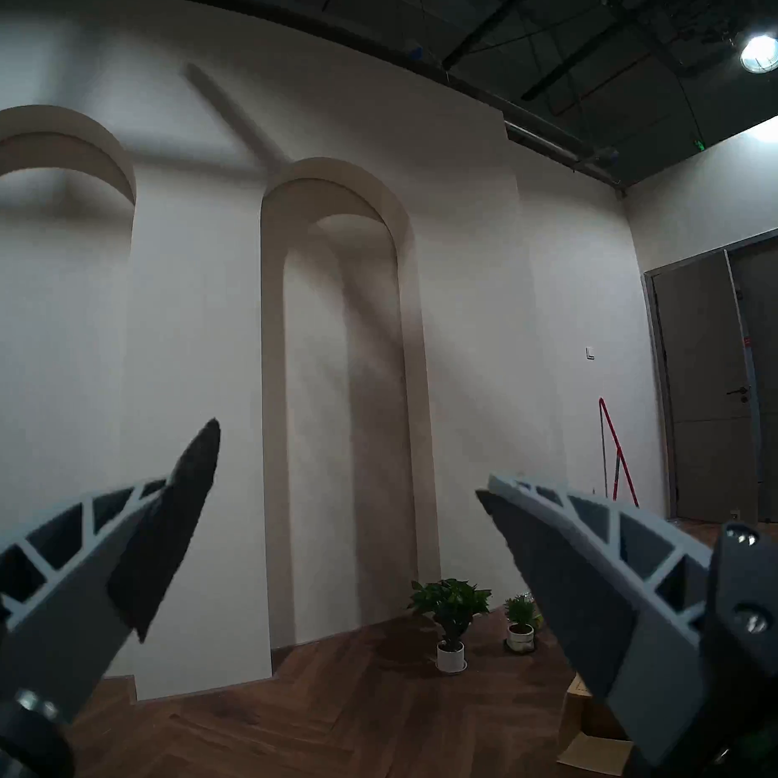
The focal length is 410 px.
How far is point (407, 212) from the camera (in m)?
2.081
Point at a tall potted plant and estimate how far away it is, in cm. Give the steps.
Position in the image: (453, 603)
Edges: (438, 668), (453, 578)
Size in the image = √((453 - 438)² + (668 - 578)²) = 91 px
True size ≈ 34.2 cm
Depth = focal length × true size / size in the image = 410 × 34.2 / 91 = 154.1 cm
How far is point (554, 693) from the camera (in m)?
1.146
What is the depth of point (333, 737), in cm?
105.2
